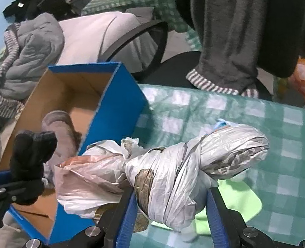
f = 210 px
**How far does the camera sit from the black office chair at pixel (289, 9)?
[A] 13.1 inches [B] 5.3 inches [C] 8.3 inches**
A

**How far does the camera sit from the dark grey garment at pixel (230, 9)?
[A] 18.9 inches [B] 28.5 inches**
A

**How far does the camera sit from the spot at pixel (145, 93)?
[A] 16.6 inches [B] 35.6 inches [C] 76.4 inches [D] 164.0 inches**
A

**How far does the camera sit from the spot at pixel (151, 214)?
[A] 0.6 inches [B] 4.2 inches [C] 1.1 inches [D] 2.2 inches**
B

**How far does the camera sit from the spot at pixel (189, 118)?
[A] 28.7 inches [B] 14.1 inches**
B

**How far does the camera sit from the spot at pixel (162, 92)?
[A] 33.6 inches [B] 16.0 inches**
B

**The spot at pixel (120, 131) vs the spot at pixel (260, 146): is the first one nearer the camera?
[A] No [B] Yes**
A

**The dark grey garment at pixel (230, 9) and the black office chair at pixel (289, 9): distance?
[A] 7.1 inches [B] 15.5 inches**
A

